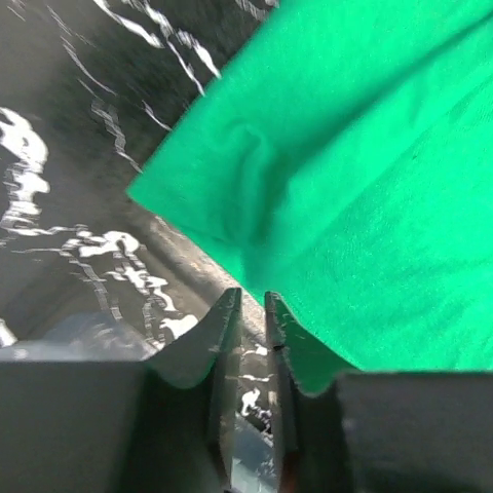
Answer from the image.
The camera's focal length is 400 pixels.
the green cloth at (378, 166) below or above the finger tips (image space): Above.
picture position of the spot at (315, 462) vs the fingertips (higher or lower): Lower.
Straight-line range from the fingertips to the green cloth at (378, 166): 12.6 cm.
